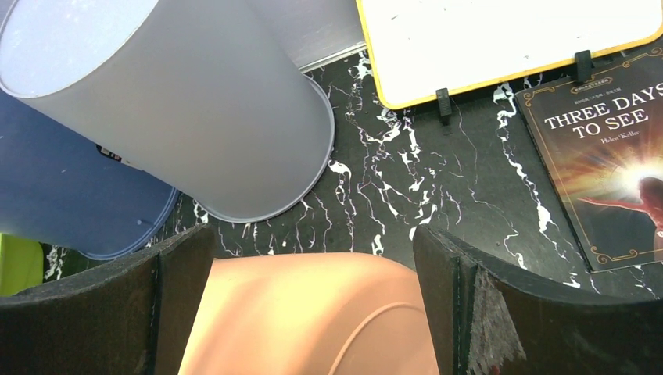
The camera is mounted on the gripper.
To the gripper's fingertips, which is closer: the blue container at [84, 203] or the whiteboard at [459, 46]? whiteboard
With fingertips that can travel 600 mm in a straight line, would the gripper manage to reach the book? Yes.
